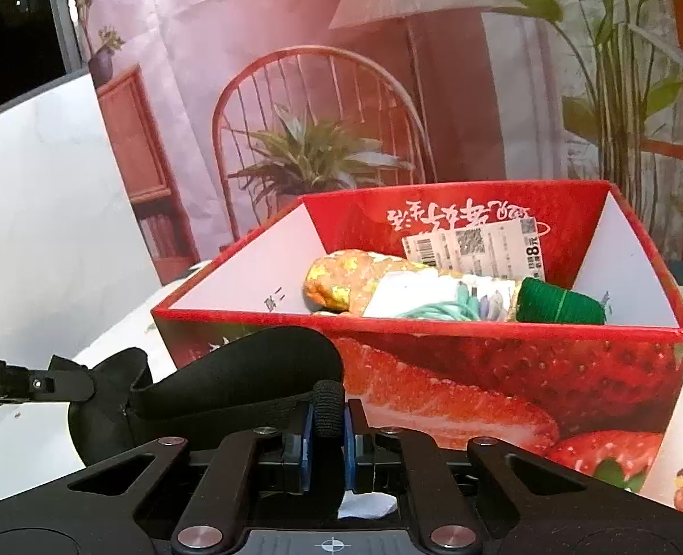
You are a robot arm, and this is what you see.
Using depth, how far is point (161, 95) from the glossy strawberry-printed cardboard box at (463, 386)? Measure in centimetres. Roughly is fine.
roughly 84 centimetres

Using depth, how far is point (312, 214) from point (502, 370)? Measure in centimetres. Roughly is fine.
roughly 31 centimetres

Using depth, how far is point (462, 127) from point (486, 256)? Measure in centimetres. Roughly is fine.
roughly 28 centimetres

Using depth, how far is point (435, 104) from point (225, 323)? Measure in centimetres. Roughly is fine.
roughly 49 centimetres

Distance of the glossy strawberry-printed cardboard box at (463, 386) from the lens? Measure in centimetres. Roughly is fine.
It's about 19 centimetres away.

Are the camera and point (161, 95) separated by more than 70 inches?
no

